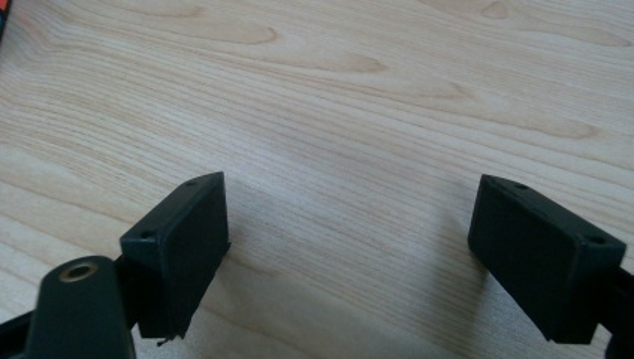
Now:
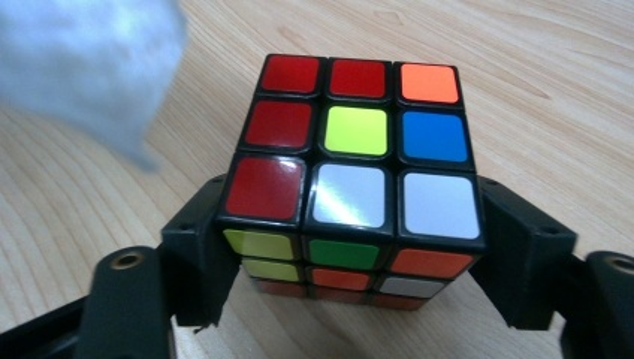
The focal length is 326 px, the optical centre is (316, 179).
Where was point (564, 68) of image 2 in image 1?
out of view
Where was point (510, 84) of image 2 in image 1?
out of view
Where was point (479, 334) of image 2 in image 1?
[41, 74]
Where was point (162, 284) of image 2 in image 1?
on the gripper
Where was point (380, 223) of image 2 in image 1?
out of view
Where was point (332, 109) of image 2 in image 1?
out of view
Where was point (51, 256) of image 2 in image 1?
out of view
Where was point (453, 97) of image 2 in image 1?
out of view
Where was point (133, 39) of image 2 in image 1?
out of view
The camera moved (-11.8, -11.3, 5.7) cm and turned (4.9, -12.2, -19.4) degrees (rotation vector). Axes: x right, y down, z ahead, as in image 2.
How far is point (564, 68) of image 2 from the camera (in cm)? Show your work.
Match in image 1: out of view, so can't triangulate
Depth: about 17.5 cm
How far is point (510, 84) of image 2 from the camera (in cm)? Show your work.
Match in image 1: out of view, so can't triangulate
Depth: about 16.9 cm
